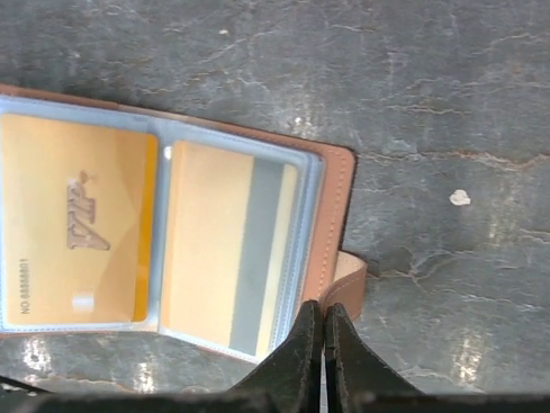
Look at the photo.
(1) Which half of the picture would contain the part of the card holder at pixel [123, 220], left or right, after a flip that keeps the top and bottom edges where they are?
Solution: right
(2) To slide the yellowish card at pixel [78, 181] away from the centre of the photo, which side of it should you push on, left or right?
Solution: right
